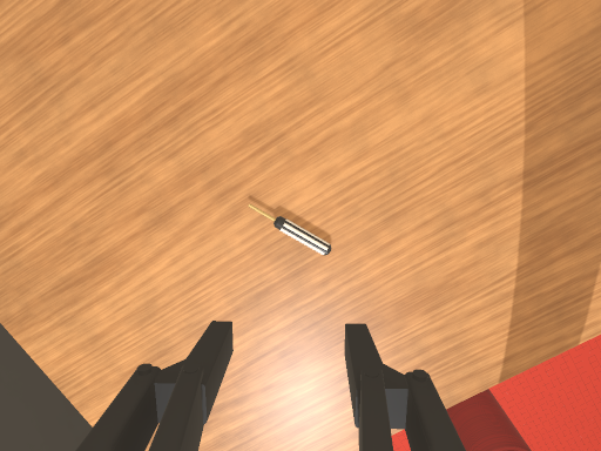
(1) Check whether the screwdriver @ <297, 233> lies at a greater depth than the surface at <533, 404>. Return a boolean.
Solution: False
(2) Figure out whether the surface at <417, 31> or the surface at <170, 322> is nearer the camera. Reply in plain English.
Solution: I'd say the surface at <417, 31>.
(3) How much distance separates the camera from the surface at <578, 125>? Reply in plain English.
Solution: The surface at <578, 125> sits about 41.7 cm away.
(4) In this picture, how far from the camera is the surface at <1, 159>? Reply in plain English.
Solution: Roughly 43.4 cm.
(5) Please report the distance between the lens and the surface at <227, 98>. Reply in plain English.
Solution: The surface at <227, 98> sits about 41.5 cm away.
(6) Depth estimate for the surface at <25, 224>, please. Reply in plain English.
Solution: I'd estimate 45.3 cm.
